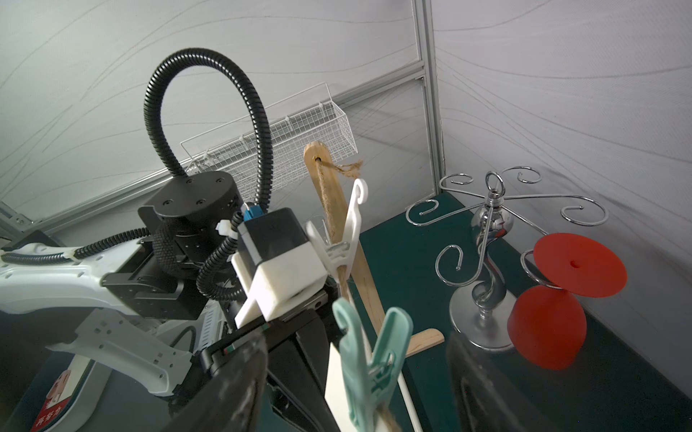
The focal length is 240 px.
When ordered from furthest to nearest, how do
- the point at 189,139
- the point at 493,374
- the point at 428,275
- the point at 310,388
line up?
the point at 428,275 > the point at 189,139 > the point at 310,388 > the point at 493,374

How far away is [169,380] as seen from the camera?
0.431 metres

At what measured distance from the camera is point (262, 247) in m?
0.125

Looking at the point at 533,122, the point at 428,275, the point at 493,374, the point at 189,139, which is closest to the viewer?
the point at 493,374

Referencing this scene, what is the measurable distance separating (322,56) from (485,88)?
362mm

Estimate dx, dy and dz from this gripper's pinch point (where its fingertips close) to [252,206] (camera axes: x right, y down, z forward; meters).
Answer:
(-0.064, -0.053, 0.055)

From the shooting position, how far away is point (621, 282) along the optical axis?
0.762ft

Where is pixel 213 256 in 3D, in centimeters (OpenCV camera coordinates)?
(-10.3, 3.1, 17.7)

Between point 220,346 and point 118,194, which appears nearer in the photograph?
point 220,346

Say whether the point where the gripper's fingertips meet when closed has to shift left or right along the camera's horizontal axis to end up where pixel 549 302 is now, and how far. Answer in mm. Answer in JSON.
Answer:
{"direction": "right", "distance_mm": 242}

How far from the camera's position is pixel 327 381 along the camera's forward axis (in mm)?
150

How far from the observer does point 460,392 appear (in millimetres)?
85

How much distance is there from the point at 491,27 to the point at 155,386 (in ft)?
2.768

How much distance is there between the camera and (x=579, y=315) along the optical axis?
0.951 feet

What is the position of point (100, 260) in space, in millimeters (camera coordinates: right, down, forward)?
(-270, 49, 257)

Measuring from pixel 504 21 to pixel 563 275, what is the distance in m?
0.394

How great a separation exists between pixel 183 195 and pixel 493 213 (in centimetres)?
34.9

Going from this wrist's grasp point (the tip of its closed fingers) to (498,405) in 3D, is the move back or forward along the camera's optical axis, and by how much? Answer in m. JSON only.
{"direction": "back", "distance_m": 0.028}

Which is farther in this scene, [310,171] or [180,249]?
[310,171]

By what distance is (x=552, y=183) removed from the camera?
0.441m

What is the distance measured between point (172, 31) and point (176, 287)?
0.490 meters

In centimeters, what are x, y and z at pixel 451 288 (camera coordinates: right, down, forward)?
(23.8, 17.8, 59.9)

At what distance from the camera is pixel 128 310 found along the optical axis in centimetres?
24.6

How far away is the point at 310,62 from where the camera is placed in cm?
56.0

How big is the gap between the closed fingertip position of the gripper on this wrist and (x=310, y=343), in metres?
0.076

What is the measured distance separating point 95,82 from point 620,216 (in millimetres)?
927

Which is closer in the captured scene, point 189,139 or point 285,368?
point 285,368
